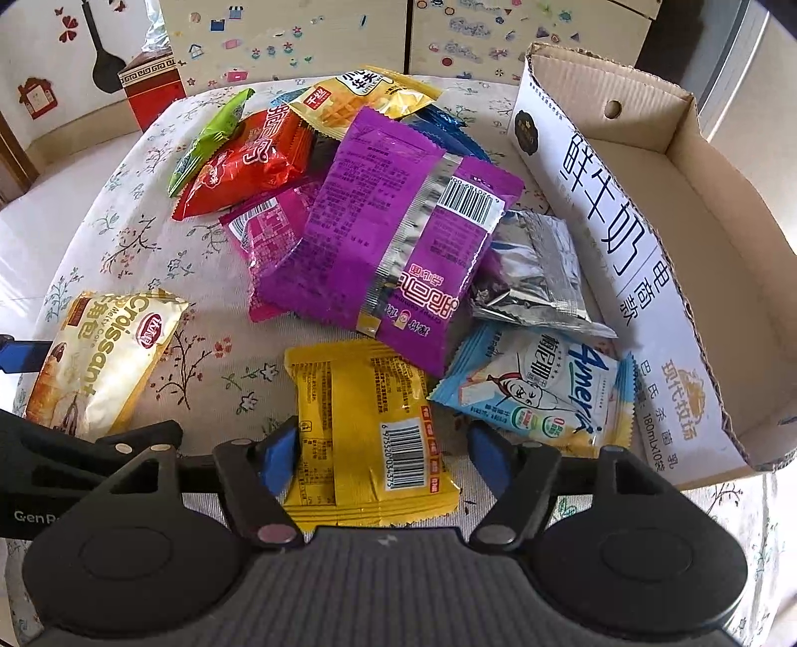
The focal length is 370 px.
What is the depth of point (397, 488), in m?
0.132
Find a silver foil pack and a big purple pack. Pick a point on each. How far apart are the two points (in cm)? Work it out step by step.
Silver foil pack: at (527, 281), depth: about 14.8 cm
Big purple pack: at (402, 221), depth: about 14.6 cm
Gap across the image: about 5.8 cm
Depth gap = 14.8 - 14.6 = 0.2 cm
Total distance = sqrt(gap across the image^2 + depth gap^2) = sqrt(5.8^2 + 0.2^2) = 5.8 cm
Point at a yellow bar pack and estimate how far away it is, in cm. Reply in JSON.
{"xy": [372, 466], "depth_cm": 13.6}
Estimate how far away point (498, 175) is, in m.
0.158
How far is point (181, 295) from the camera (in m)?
0.190
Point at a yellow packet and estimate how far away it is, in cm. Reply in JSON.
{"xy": [333, 102], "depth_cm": 18.7}
